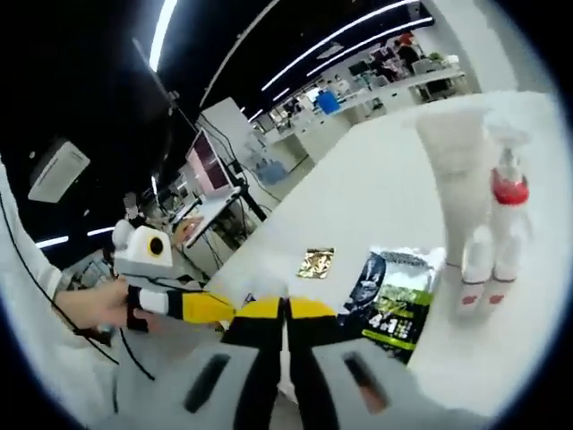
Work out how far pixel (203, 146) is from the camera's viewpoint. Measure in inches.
roughly 22.8 inches

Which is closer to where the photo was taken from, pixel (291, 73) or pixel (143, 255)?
pixel (143, 255)

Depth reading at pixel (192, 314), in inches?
roughly 5.2 inches

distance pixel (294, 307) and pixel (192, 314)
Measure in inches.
roughly 4.0 inches

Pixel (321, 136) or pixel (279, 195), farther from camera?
pixel (279, 195)

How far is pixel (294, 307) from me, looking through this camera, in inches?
roughly 3.5 inches

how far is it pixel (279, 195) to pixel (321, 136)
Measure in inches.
roughly 46.7 inches

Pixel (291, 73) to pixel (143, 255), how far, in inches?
roughly 240.2 inches

